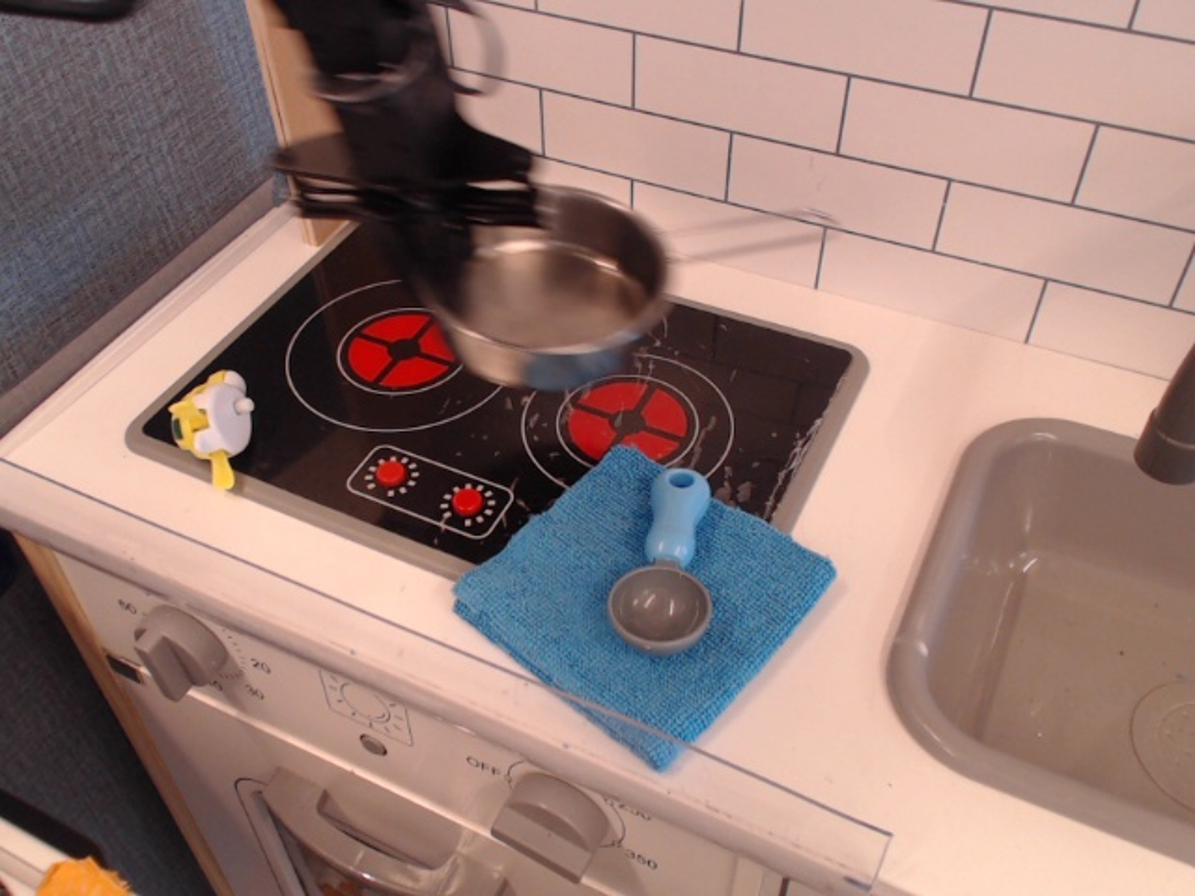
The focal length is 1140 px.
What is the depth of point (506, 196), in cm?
42.8
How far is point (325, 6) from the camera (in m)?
0.35
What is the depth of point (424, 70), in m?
0.38
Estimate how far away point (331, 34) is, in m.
0.36
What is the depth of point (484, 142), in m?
0.42
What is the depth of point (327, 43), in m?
0.36
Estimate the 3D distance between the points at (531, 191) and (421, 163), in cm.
4.2
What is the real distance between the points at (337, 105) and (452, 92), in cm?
6.4
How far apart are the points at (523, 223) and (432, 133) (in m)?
0.05
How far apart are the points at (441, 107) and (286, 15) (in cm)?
6.9
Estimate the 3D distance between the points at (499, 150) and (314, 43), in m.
0.08
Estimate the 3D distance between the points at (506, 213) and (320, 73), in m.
0.09
